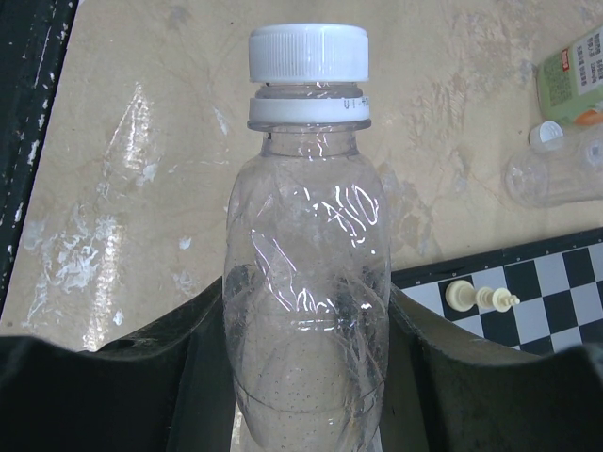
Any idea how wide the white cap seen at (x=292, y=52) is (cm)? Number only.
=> 1.2
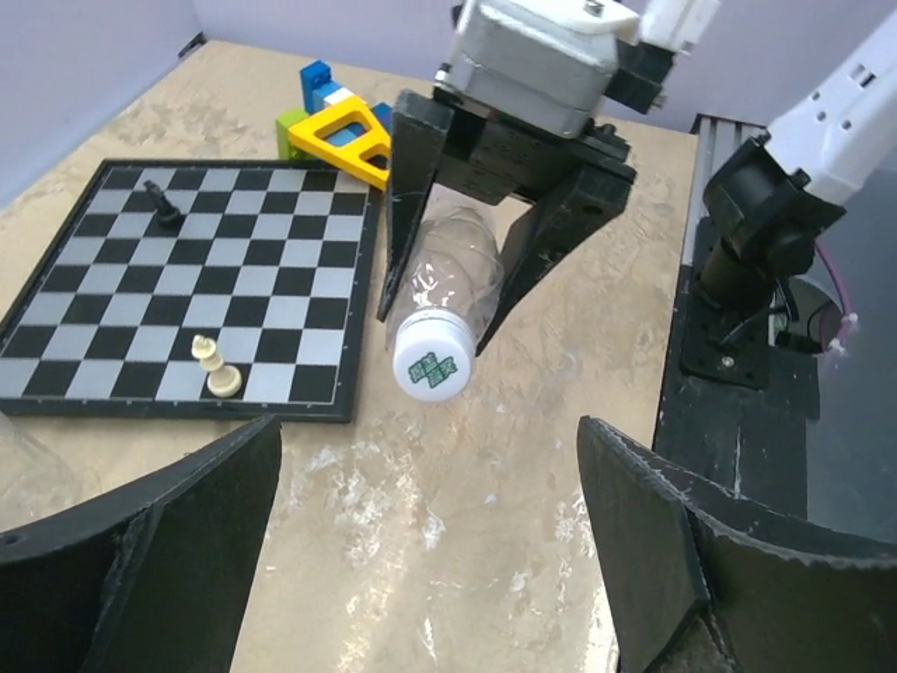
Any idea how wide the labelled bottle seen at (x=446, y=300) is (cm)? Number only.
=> 4.1
